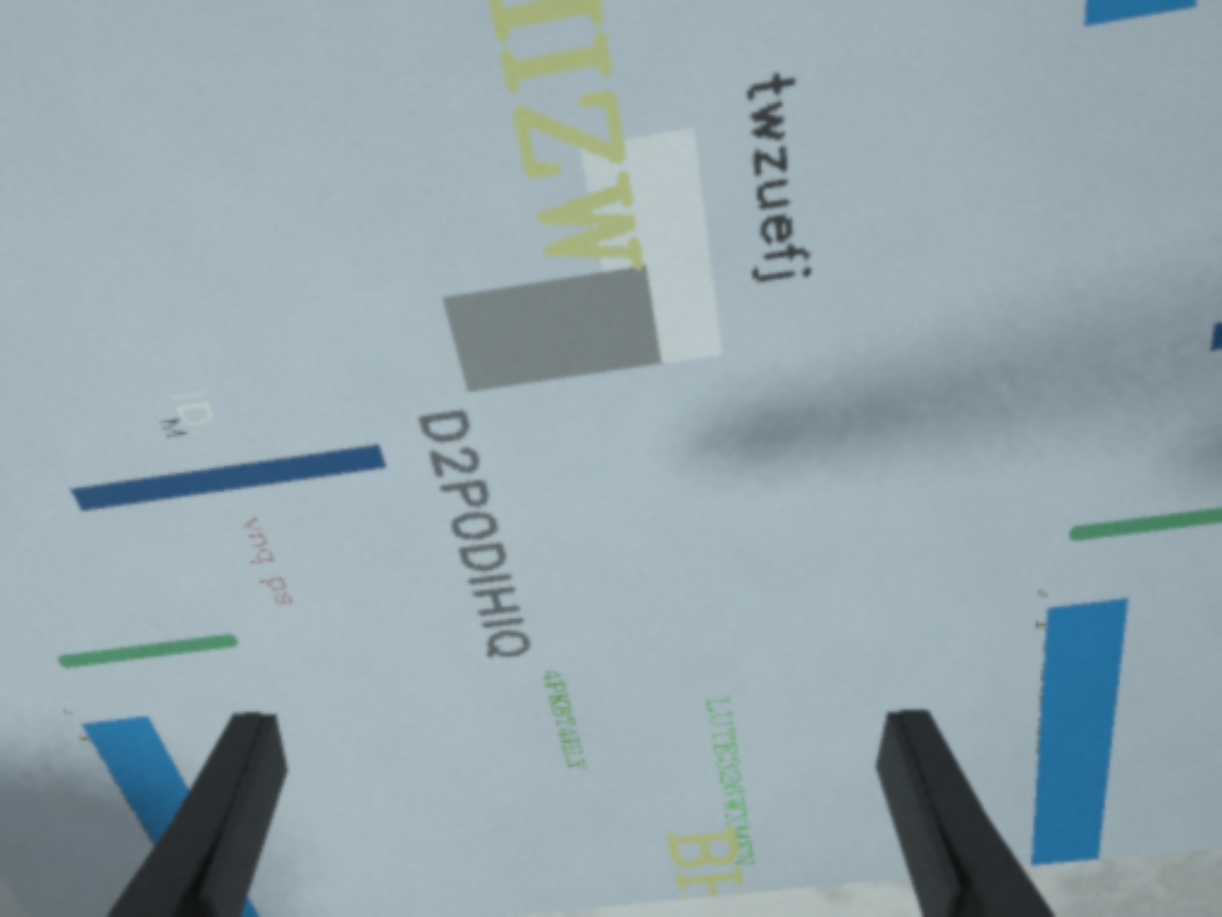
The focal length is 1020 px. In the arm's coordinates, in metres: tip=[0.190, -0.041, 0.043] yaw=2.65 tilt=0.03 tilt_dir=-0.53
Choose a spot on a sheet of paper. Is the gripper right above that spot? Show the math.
Sheet of paper: at (605, 435)
Where the gripper would land: (595, 505)
Offset right in the image ≈ 0.001 m
Offset up in the image ≈ 0.013 m
Image right, in the arm's axes = (cos(yaw), sin(yaw)) = (cos(2.65), sin(2.65)) = (-0.882, 0.472)
Image up, in the arm's axes = (-sin(yaw), cos(yaw)) = (-0.472, -0.882)
Move = offset right × image right + offset up × image up = 0.001 × (-0.882, 0.472) + 0.013 × (-0.472, -0.882) = (-0.007, -0.011) m
New position = tip + move = (0.190, -0.041) + (-0.007, -0.011) = (0.183, -0.052) m
Length of the move = √((-0.007)² + (-0.011)²) = 0.013 m
Lined up (within 0.02 m)? 0.013 < 0.02, so yes
